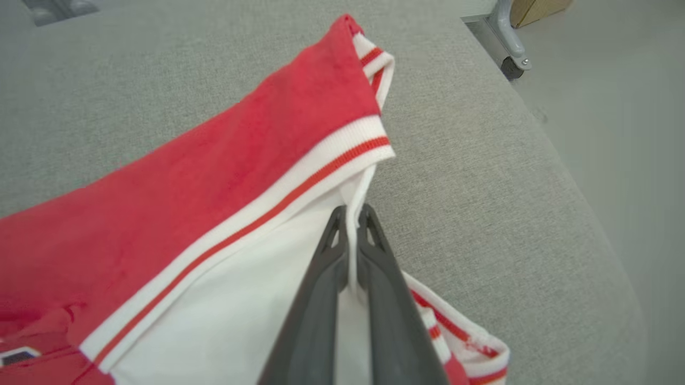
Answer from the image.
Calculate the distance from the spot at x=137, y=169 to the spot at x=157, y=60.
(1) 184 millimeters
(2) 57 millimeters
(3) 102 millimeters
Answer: 3
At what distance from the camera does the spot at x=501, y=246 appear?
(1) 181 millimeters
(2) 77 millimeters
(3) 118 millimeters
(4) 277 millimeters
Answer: 1
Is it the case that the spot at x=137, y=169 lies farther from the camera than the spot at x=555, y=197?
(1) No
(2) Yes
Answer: 1
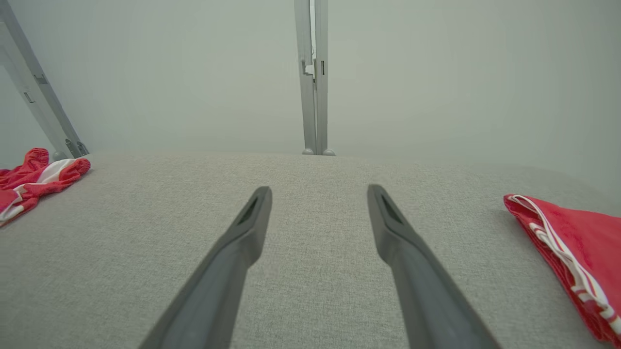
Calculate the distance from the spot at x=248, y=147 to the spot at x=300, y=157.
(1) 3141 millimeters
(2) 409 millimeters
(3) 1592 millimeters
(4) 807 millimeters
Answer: 2
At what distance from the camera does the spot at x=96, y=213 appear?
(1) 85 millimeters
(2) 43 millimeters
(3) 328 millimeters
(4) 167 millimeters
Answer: 3
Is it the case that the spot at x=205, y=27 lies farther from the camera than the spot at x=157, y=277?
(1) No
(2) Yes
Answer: 2
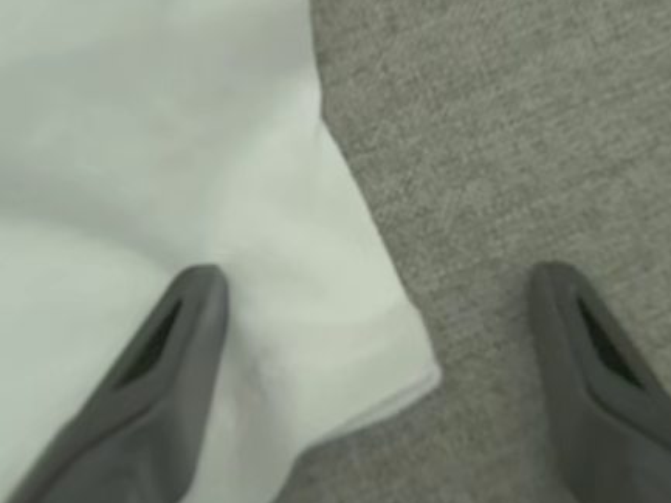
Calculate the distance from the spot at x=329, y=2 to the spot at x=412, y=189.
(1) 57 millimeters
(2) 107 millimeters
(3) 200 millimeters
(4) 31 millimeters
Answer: 4
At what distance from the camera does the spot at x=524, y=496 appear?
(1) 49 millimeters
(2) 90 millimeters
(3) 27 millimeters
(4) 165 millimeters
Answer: 2
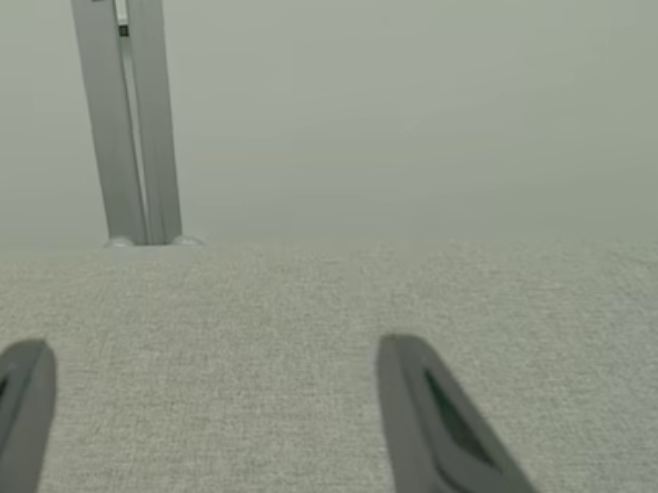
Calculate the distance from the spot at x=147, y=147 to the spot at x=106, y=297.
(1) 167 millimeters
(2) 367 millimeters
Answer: 2
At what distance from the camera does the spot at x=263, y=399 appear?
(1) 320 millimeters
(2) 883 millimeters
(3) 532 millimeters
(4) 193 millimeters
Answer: 1
